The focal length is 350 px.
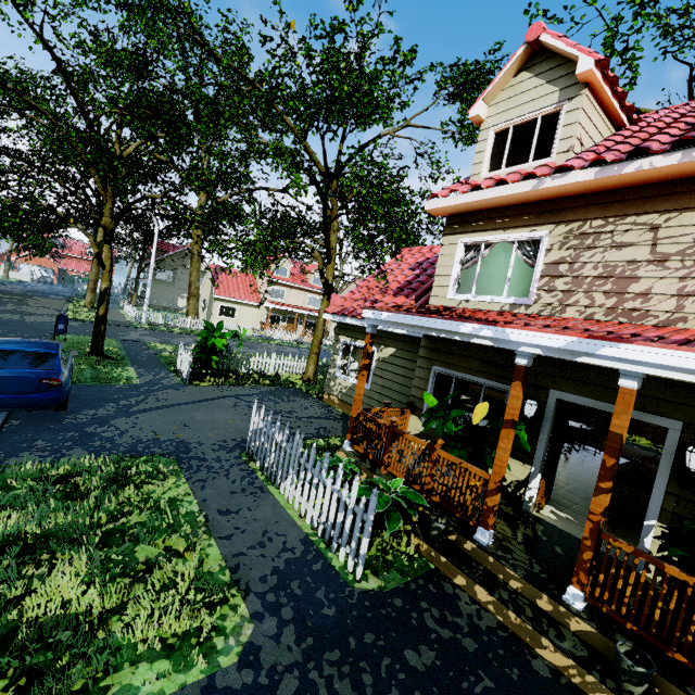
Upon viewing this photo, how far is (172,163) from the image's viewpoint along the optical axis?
32094 mm

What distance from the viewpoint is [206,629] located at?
3416 mm

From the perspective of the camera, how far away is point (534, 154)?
919 centimetres

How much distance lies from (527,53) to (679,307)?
19.3ft

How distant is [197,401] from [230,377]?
11.8ft

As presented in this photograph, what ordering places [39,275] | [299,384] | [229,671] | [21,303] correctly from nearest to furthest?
[229,671]
[299,384]
[21,303]
[39,275]

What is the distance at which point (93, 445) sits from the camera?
22.1 ft

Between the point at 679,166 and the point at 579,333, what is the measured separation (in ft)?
10.1

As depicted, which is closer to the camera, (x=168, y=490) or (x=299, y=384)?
(x=168, y=490)

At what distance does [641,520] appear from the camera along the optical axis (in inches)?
252

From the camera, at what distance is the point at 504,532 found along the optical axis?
17.6 ft

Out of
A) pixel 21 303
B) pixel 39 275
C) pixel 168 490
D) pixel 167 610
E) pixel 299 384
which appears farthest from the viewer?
pixel 39 275

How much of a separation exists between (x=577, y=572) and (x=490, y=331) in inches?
121

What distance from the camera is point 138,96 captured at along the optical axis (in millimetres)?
12023

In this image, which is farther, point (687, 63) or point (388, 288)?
point (687, 63)

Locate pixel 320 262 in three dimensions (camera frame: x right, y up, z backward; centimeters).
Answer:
(-123, 394, -1608)

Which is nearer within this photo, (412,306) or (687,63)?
(412,306)

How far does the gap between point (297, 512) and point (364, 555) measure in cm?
169

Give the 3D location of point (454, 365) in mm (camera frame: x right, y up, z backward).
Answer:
(2402, -402, -7805)

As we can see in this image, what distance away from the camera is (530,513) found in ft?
20.3

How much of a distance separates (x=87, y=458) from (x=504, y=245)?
10.9 metres

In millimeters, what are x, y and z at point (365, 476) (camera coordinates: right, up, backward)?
(352, -2526, -6820)

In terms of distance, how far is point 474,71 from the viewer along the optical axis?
14141 mm
